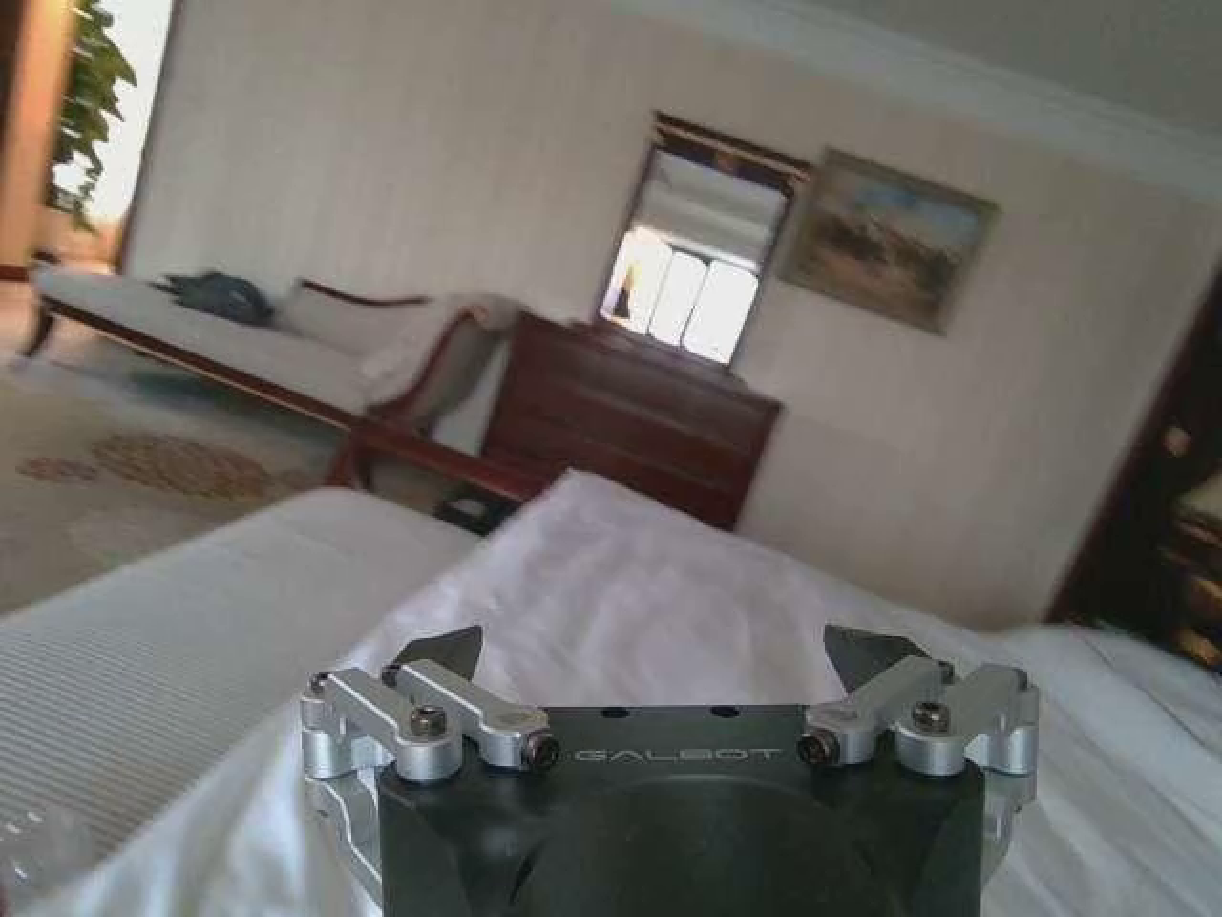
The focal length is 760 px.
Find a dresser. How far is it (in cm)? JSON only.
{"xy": [621, 409], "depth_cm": 318.9}
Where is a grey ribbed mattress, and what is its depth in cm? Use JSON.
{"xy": [138, 673], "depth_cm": 85.2}
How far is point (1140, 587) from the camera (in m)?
3.296
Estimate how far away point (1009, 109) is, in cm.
327.6
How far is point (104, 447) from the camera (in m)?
2.511
